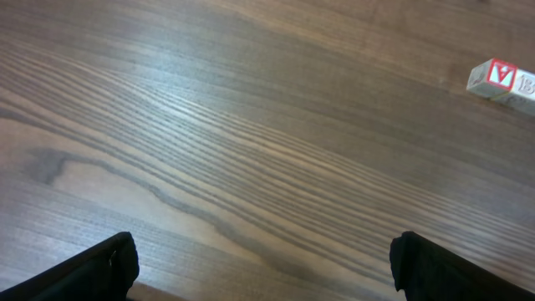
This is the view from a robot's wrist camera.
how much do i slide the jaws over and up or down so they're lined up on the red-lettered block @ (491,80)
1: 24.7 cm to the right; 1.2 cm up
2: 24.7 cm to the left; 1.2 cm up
1

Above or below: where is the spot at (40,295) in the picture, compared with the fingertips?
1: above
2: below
2

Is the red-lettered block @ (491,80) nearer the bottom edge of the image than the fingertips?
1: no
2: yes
1

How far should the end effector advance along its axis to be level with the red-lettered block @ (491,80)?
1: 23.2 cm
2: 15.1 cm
1

